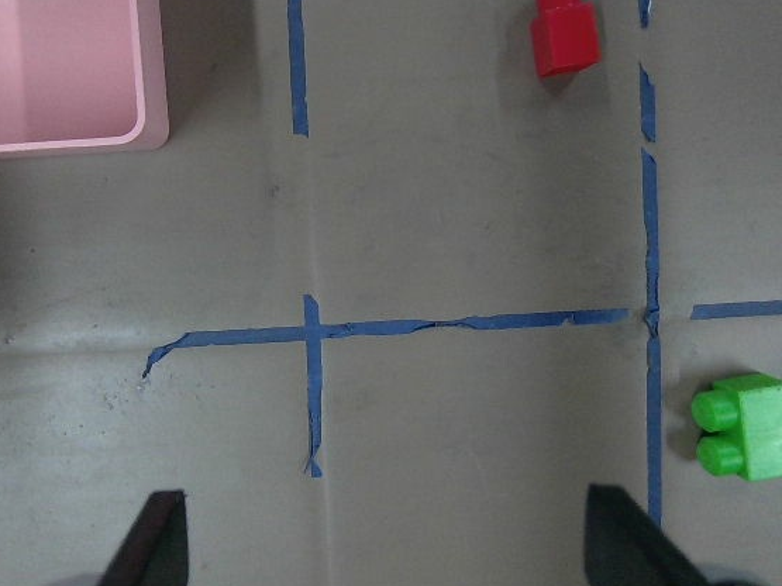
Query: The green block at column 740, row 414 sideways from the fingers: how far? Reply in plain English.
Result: Roughly 257 mm right for the green block at column 740, row 414.
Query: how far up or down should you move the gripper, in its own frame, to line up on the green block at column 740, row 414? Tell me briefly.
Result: Move the gripper 66 mm down.
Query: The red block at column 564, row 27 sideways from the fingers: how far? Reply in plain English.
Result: Roughly 132 mm right for the red block at column 564, row 27.
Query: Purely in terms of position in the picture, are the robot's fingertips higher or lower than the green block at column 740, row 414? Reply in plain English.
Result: The robot's fingertips are lower in the picture.
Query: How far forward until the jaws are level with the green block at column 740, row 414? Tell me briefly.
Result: Still 266 mm.
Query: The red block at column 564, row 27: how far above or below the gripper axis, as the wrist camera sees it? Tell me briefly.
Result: Shift 185 mm up to line up.
